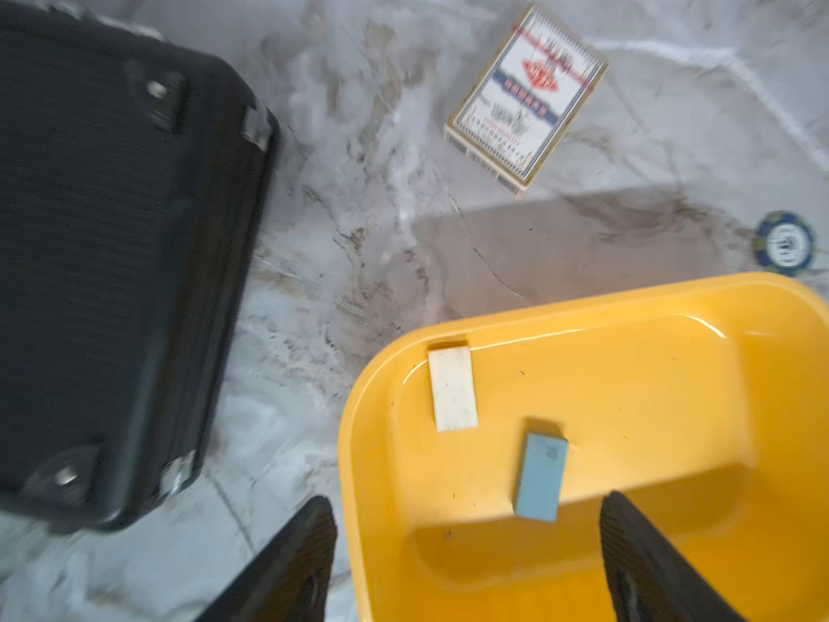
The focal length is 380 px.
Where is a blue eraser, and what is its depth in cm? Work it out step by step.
Location: (542, 476)
Opposite edges: (519, 472), (562, 480)
Span in the image = sqrt((562 - 519)^2 + (480 - 472)^2) = 44 px
Actual span: about 2.6 cm
Distance = focal length * actual span / span in the image = 380 * 2.6 / 44 = 22.5 cm
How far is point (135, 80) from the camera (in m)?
0.160
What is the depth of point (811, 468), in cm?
19.5
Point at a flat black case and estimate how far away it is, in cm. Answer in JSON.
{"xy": [83, 253], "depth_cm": 16.0}
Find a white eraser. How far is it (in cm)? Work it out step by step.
Location: (452, 389)
Opposite edges: (432, 391), (474, 386)
Span in the image = sqrt((474 - 432)^2 + (391 - 386)^2) = 42 px
Actual span: about 2.4 cm
Distance = focal length * actual span / span in the image = 380 * 2.4 / 42 = 21.7 cm
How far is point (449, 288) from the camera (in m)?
0.230
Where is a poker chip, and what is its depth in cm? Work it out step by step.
Location: (785, 242)
Opposite edges: (754, 233), (814, 251)
Span in the image = sqrt((814 - 754)^2 + (251 - 233)^2) = 63 px
Actual span: about 4.2 cm
Distance = focal length * actual span / span in the image = 380 * 4.2 / 63 = 25.3 cm
